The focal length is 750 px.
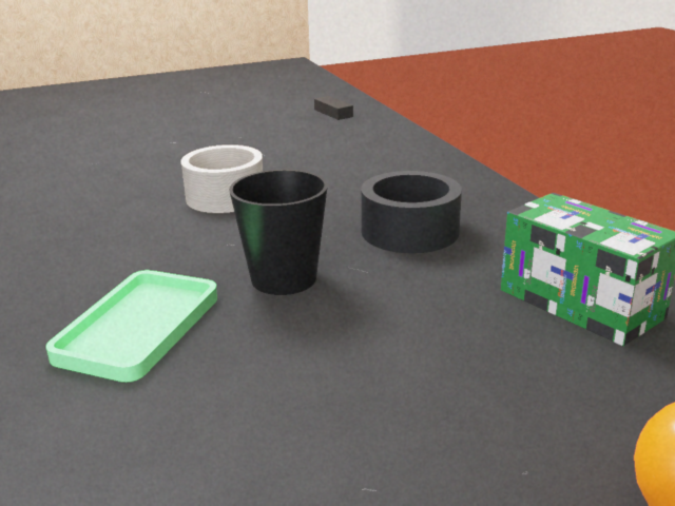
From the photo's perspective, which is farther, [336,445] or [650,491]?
[336,445]

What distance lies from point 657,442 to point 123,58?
1273 mm

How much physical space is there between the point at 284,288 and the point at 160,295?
11.0cm

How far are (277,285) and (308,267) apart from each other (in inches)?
1.22

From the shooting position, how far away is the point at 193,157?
2.827ft

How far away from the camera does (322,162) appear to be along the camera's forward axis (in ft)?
3.173

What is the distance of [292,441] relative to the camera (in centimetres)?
48.7

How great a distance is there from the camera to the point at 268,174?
680 mm

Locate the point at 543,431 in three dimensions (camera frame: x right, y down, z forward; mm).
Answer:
(134, 116, 493)

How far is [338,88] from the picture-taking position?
1313 mm

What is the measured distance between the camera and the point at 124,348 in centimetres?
58.2

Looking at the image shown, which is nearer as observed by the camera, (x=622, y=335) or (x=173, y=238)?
(x=622, y=335)

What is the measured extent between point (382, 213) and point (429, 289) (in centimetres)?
9.8

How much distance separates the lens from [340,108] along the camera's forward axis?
3.708 feet

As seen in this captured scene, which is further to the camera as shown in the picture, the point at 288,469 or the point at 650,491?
the point at 288,469

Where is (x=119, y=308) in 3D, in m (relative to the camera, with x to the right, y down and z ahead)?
(-0.188, 0.048, 0.638)

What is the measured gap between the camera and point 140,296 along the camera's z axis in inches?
25.81
